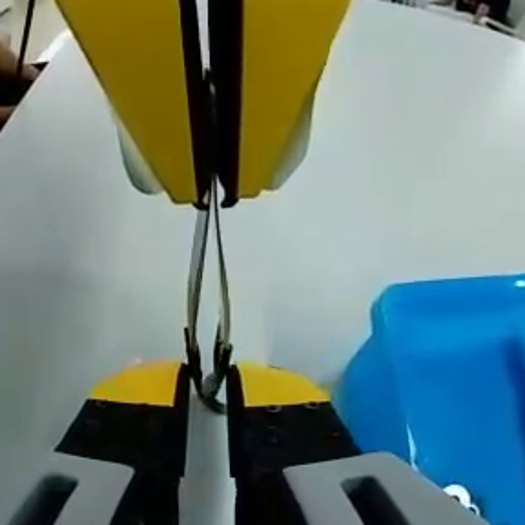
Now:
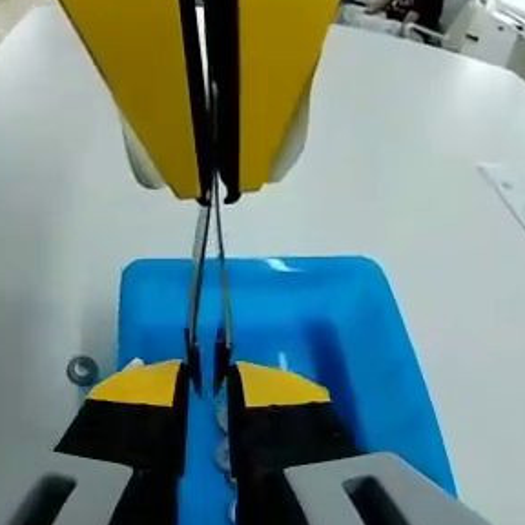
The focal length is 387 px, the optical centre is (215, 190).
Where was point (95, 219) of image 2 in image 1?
[257, 222]
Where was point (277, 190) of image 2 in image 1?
[443, 191]
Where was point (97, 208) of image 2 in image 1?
[256, 208]
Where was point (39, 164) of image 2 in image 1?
hidden
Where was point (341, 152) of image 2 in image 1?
[487, 150]
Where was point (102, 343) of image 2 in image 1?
hidden
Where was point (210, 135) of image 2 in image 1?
on the gripper
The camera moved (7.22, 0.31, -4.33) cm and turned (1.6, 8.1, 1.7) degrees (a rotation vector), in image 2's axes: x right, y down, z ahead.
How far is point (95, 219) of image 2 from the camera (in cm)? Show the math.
Match in image 1: (257, 222)
Lens distortion: small
With the camera's turn undone = (257, 222) rotated by (-1.6, -8.1, -1.7) degrees = (203, 232)
Disparity in x = 203 - 95 = 108 px
Pixels from centre = 203 - 215 = -12 px
Depth = (focal length · move right - pixels from centre · move ahead) / disparity = (387 · 7.22 - (-12) · (-4.33)) / 108 = (2794.14 - 51.96) / 108 = 2742.18 / 108 = 25.4 cm
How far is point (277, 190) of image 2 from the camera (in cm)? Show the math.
Match in image 1: (443, 191)
Lens distortion: too large to triangulate
Depth ≈ 29.0 cm
